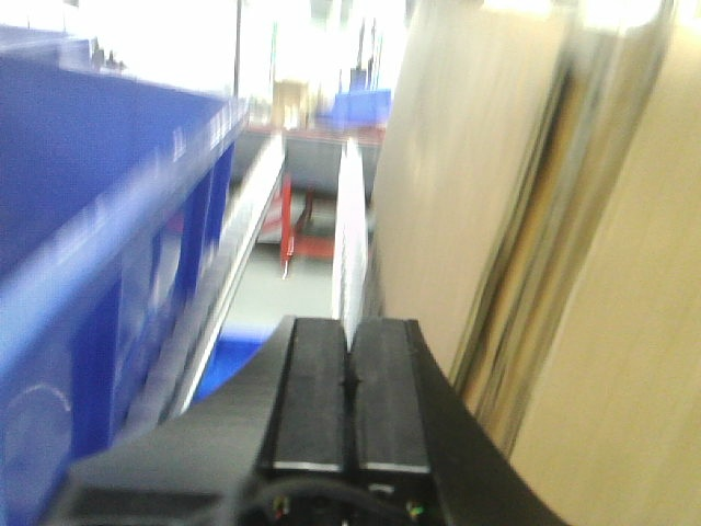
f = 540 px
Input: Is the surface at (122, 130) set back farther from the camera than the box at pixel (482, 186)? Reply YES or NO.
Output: YES
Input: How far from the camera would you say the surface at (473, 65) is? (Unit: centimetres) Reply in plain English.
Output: The surface at (473, 65) appears at a camera distance of 26.2cm.
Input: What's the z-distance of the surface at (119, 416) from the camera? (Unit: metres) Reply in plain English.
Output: Seen from the camera, the surface at (119, 416) lies at a depth of 0.314m.
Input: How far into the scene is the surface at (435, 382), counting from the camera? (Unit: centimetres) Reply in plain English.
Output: Along the camera's viewing axis, the surface at (435, 382) is 9.0cm out.
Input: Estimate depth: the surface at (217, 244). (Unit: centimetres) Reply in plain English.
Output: From where the picture was taken, the surface at (217, 244) is about 55.6cm away.
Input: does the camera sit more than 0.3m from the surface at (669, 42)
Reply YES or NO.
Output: NO
